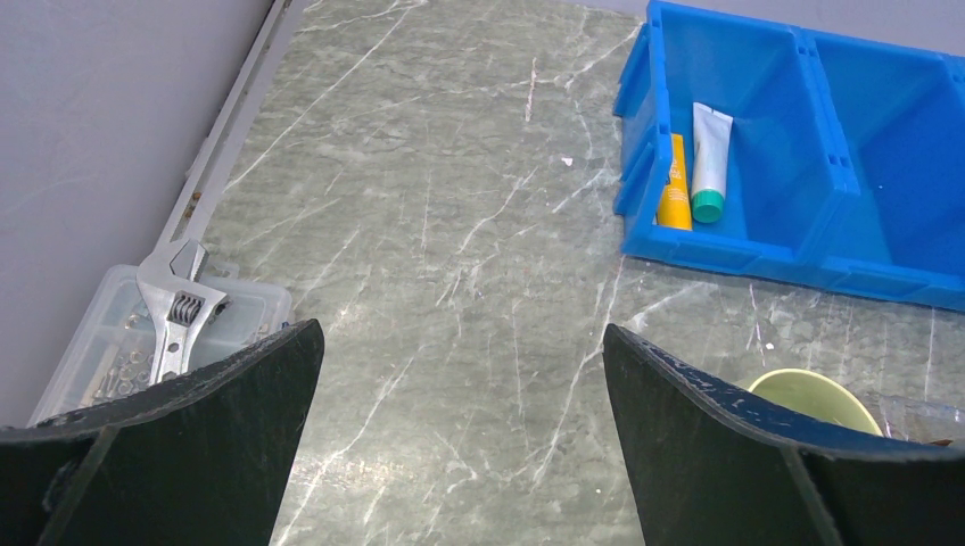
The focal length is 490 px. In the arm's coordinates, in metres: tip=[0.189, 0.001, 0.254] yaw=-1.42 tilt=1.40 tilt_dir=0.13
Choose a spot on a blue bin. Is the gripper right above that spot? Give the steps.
Blue bin: at (839, 222)
Where the gripper would land: (430, 460)
Gap right in the picture: about 0.316 m
Gap up in the picture: about 0.176 m
Picture right, in the arm's axes = (cos(yaw), sin(yaw)) = (cos(-1.42), sin(-1.42)) = (0.150, -0.989)
Picture up, in the arm's axes = (-sin(yaw), cos(yaw)) = (0.989, 0.150)
Move = gap right * picture right + gap up * picture up = 0.316 * (0.150, -0.989) + 0.176 * (0.989, 0.150) = (0.221, -0.286) m
Target = tip + move = (0.189, 0.001) + (0.221, -0.286) = (0.410, -0.285) m
Distance to move = sqrt(0.221^2 + (-0.286)^2) = 0.361 m
Lined up (within 0.02 m)? 0.361 >= 0.02, so no
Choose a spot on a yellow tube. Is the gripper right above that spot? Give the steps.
Yellow tube: at (675, 201)
Where the gripper would land: (430, 460)
Gap right in the picture: about 0.215 m
Gap up in the picture: about 0.232 m
Picture right, in the arm's axes = (cos(yaw), sin(yaw)) = (cos(-1.42), sin(-1.42)) = (0.150, -0.989)
Picture up, in the arm's axes = (-sin(yaw), cos(yaw)) = (0.989, 0.150)
Move = gap right * picture right + gap up * picture up = 0.215 * (0.150, -0.989) + 0.232 * (0.989, 0.150) = (0.262, -0.178) m
Target = tip + move = (0.189, 0.001) + (0.262, -0.178) = (0.451, -0.177) m
Distance to move = sqrt(0.262^2 + (-0.178)^2) = 0.317 m
Lined up (within 0.02 m)? 0.317 >= 0.02, so no
